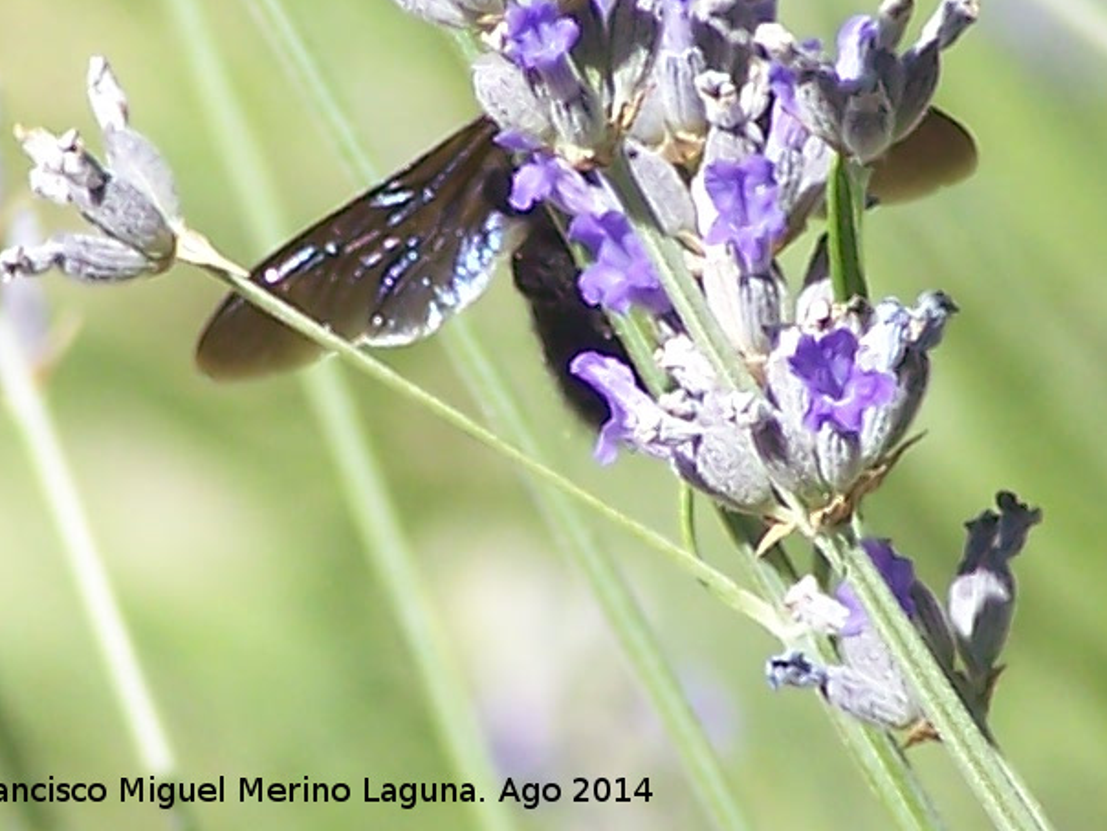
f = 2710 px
How far into the scene is the lavender flower spike at (101, 197), counting from the camera? About 14.2 cm
Estimate the real-world distance between the lavender flower spike at (101, 197) and the green plant stem at (473, 430). About 2.5 cm
How much does the green plant stem at (473, 430) measure along its longest side? About 3.6 cm
